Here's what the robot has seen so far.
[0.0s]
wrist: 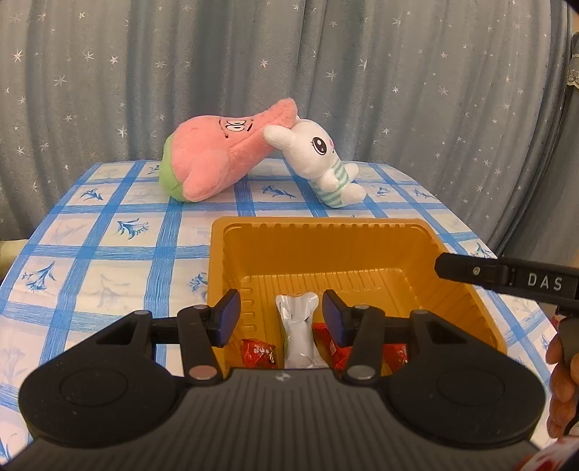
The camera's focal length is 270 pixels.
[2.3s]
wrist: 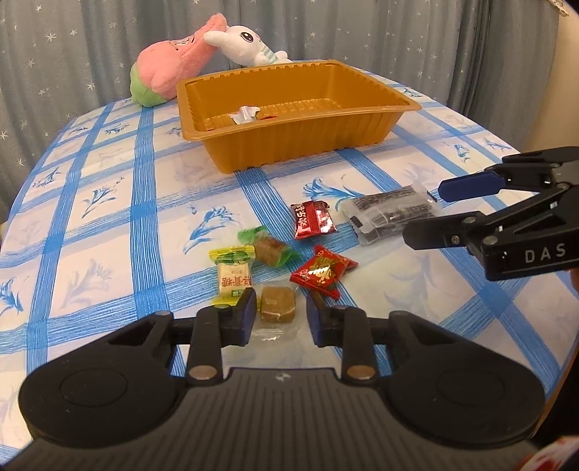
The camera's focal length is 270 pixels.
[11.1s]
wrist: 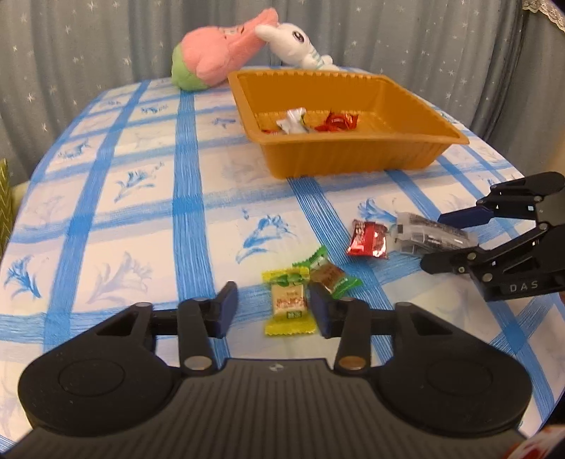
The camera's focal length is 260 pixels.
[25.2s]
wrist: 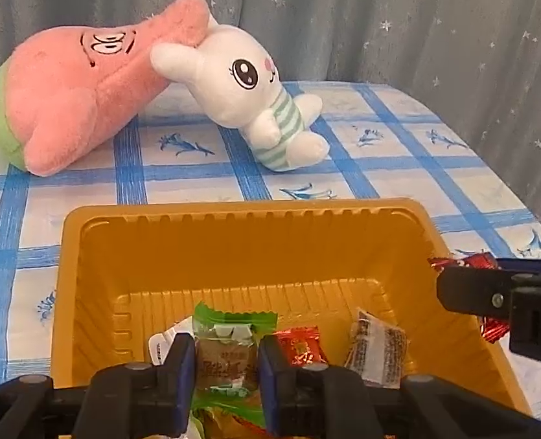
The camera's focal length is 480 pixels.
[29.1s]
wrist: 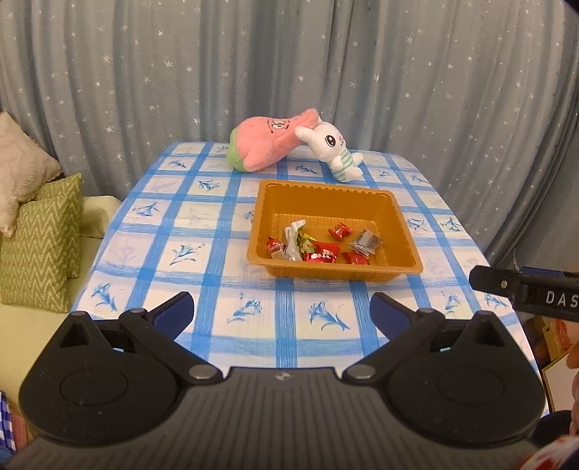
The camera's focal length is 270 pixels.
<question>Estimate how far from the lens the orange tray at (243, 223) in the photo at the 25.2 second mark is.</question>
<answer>about 343 mm</answer>
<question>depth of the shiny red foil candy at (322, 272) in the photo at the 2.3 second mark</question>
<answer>about 170 mm</answer>
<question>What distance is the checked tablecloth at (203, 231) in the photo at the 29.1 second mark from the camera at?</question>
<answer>about 499 mm</answer>
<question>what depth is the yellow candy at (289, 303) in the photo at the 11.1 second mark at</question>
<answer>about 159 mm</answer>
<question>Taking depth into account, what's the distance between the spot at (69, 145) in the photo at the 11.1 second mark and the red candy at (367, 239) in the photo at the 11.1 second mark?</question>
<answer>about 442 mm</answer>
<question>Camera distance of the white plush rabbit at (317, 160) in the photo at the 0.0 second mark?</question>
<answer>about 389 mm</answer>
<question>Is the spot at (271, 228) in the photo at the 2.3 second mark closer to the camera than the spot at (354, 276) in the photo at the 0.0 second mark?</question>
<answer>yes</answer>
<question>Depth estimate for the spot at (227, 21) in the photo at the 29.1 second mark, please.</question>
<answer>about 604 mm</answer>
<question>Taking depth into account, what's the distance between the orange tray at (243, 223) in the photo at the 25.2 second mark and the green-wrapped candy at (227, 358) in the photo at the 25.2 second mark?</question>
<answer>about 197 mm</answer>
